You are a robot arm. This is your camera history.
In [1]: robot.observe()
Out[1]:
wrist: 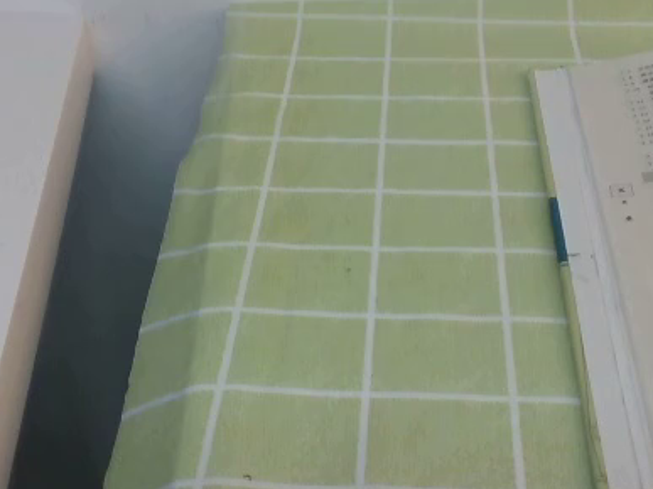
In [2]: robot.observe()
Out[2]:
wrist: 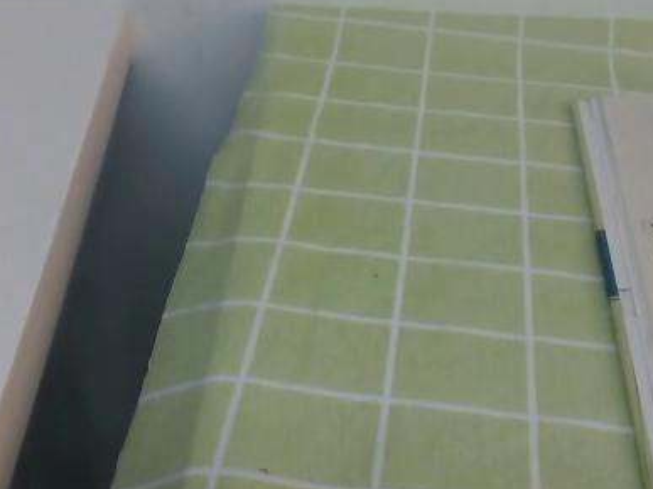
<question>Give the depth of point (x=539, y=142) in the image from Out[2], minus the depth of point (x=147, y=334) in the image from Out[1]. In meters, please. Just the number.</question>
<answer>0.094</answer>
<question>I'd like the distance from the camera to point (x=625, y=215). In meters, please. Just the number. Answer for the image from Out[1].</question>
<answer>0.420</answer>
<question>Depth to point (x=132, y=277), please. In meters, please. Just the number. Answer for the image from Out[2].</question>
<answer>0.751</answer>
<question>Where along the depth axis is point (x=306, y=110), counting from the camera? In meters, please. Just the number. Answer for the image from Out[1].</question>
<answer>0.514</answer>
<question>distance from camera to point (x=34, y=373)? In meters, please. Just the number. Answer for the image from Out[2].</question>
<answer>0.399</answer>
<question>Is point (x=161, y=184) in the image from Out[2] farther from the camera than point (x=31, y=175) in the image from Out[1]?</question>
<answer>yes</answer>
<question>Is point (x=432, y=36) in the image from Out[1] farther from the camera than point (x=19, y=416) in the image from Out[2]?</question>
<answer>yes</answer>
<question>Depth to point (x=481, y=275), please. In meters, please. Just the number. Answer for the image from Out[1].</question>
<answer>0.405</answer>
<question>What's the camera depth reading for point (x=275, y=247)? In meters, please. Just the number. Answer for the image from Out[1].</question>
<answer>0.428</answer>
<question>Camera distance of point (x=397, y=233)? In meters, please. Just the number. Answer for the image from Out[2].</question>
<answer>0.435</answer>
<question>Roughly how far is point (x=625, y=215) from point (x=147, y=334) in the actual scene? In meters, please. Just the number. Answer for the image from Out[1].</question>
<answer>0.200</answer>
